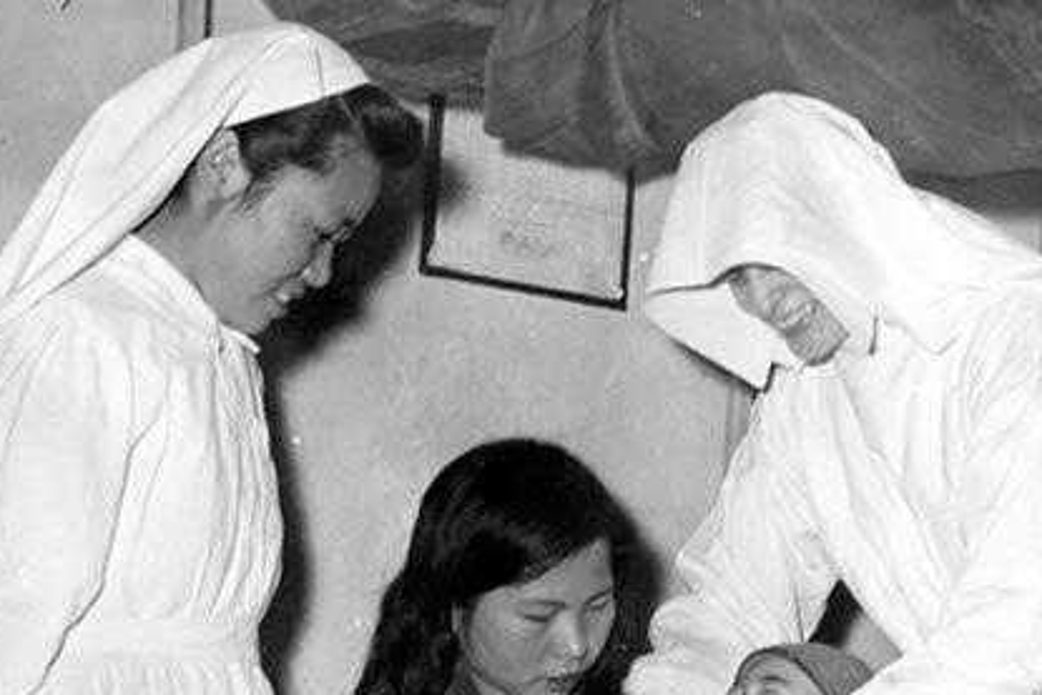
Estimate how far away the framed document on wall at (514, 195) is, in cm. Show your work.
Opposite edges: (425, 187), (632, 226)
Actual size ≈ 28.1 cm
Apparent size = √((632 − 425)² + (226 − 187)²) = 211 px
Focal length ≈ 2190 px
Depth = focal length × actual size ÷ apparent size = 2190 × 28.1 ÷ 211 = 291.7 cm
